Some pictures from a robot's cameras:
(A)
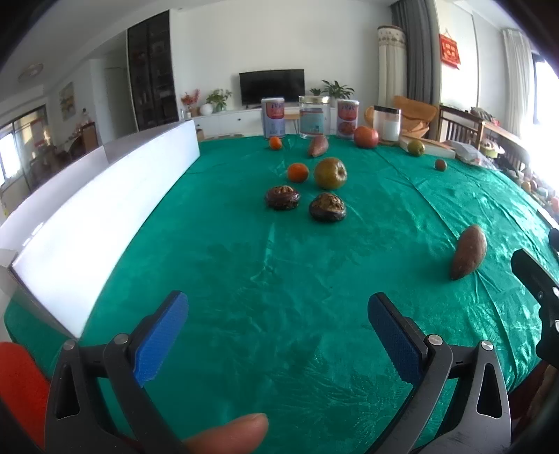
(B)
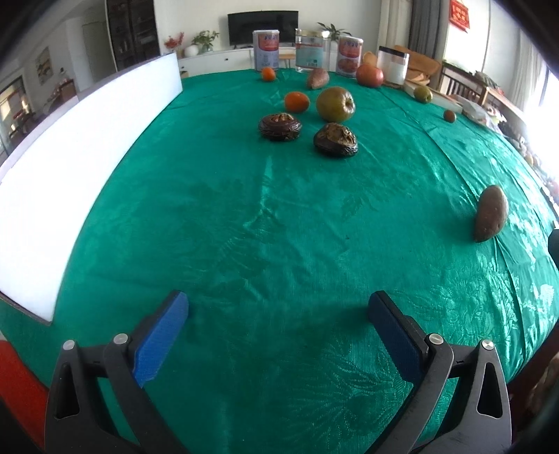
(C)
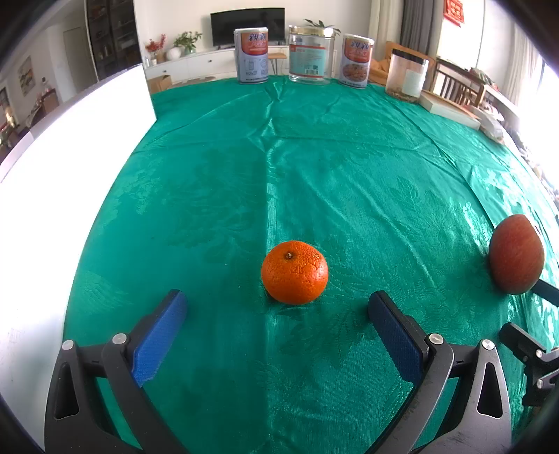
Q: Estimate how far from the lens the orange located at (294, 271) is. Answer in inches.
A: 3.9 inches
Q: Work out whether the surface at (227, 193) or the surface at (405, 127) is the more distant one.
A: the surface at (405, 127)
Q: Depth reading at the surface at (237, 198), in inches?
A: 6.3 inches
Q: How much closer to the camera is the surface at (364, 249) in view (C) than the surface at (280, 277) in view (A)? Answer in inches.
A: 2.1 inches
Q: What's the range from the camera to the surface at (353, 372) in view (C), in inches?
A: 3.5 inches
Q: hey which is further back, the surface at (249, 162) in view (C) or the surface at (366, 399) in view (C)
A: the surface at (249, 162) in view (C)
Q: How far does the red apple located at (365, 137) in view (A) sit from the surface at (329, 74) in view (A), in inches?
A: 106.9 inches
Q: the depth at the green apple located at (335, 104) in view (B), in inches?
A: 8.5 inches
